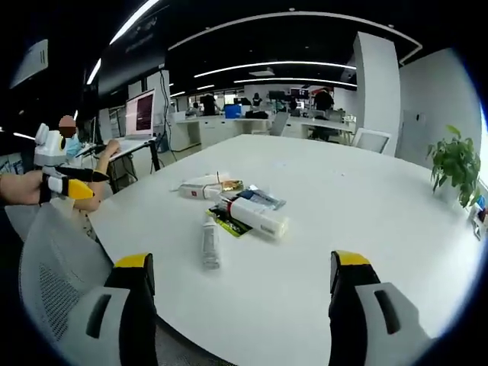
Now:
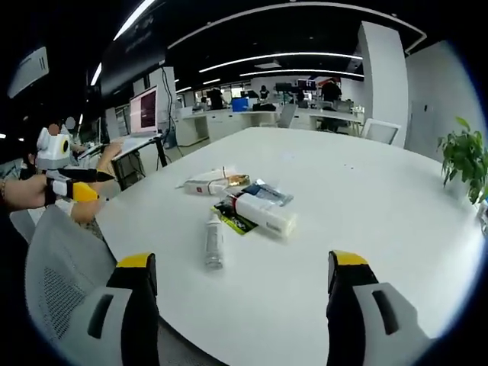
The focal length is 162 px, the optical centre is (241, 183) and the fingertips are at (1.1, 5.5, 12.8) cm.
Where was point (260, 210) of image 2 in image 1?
[254, 213]
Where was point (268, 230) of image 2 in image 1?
[262, 232]
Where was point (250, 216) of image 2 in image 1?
[244, 219]
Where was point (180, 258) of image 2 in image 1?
[176, 259]
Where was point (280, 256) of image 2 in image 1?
[275, 257]
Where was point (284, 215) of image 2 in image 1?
[278, 218]
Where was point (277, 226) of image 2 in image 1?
[271, 228]
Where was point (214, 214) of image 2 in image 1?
[210, 217]
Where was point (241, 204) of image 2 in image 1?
[236, 208]
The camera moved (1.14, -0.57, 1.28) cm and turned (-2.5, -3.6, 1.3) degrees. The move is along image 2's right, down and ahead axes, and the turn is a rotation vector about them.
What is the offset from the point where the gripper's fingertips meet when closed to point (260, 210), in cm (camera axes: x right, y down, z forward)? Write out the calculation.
In image 1: (254, 213)
Lens distortion: small
With the camera's turn undone = (254, 213) rotated by (2.5, 3.6, -1.3) degrees = (265, 206)
Disparity in x = 265 - 260 = 5 px, too small to triangulate
Depth: about 28.6 cm
Right of the camera = (x - centre x) * depth / focal length = (260 - 241) * 28.6 / 162 = 3.4 cm
Down from the camera = (y - centre y) * depth / focal length = (210 - 183) * 28.6 / 162 = 4.8 cm
Offset = (right, down, depth) - fingertips = (3.4, 4.8, 28.6) - (1.1, 5.5, 12.8) = (2.3, -0.7, 15.8) cm
Between the fingers? no
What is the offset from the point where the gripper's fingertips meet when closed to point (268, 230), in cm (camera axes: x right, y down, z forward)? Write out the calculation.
In image 1: (262, 232)
Lens distortion: small
With the camera's turn undone = (262, 232) rotated by (2.5, 3.6, -1.3) degrees = (273, 224)
Disparity in y = 224 - 230 = -6 px, too small to triangulate
Depth: about 29.0 cm
Right of the camera: about 4.9 cm
Down from the camera: about 8.8 cm
Offset = (right, down, depth) - fingertips = (4.9, 8.8, 29.0) - (1.1, 5.5, 12.8) = (3.8, 3.3, 16.2) cm
Between the fingers? no
